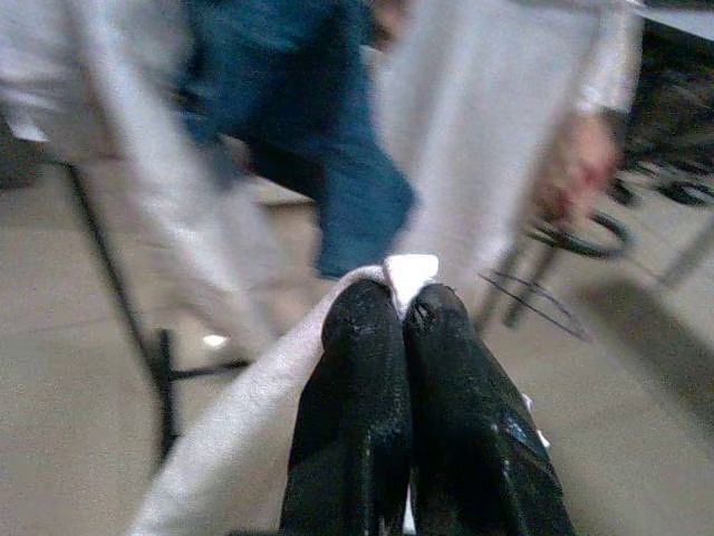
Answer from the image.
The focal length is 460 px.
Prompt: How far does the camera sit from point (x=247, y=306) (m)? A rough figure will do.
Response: I'd estimate 0.48 metres.

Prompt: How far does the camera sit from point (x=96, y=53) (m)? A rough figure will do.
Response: I'd estimate 0.31 metres.

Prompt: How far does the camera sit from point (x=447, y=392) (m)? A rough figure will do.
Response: I'd estimate 0.06 metres.

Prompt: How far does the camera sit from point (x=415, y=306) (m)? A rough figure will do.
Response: I'd estimate 0.08 metres.

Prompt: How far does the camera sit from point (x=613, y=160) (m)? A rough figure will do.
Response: I'd estimate 0.57 metres.

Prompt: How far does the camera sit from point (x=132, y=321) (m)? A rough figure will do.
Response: I'd estimate 0.70 metres.

